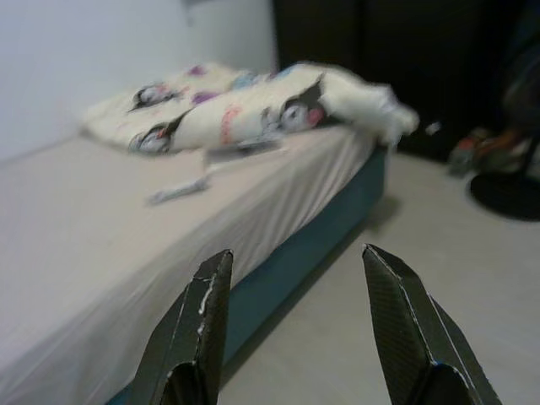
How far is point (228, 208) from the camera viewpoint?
2.317ft

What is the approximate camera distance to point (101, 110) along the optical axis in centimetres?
122.2

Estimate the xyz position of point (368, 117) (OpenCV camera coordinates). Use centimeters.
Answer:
(25.8, -22.8, 93.4)

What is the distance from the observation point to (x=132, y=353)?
0.59 m

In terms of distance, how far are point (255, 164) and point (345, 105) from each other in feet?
0.98

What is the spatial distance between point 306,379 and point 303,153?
581 millimetres

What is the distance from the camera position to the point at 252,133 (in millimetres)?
951

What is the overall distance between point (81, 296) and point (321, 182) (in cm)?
59.6

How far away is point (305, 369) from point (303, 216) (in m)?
0.41

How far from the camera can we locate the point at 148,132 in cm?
99.4

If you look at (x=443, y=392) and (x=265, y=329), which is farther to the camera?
(x=265, y=329)

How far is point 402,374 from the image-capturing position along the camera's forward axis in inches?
3.07

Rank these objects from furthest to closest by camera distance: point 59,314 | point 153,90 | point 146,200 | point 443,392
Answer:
point 153,90 > point 146,200 > point 59,314 > point 443,392

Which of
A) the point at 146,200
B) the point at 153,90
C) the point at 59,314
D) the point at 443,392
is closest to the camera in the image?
the point at 443,392

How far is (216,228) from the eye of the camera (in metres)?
0.68

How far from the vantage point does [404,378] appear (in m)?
0.08

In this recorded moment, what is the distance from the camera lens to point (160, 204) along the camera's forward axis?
758 millimetres

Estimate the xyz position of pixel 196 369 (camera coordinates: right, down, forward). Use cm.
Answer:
(-1.5, 3.4, 6.9)

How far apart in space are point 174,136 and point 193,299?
3.058 ft

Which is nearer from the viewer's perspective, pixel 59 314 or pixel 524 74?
pixel 59 314

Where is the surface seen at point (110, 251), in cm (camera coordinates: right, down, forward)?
(-30.3, 9.3, 64.6)

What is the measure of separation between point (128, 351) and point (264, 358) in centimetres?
47.3

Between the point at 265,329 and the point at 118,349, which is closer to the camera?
the point at 118,349
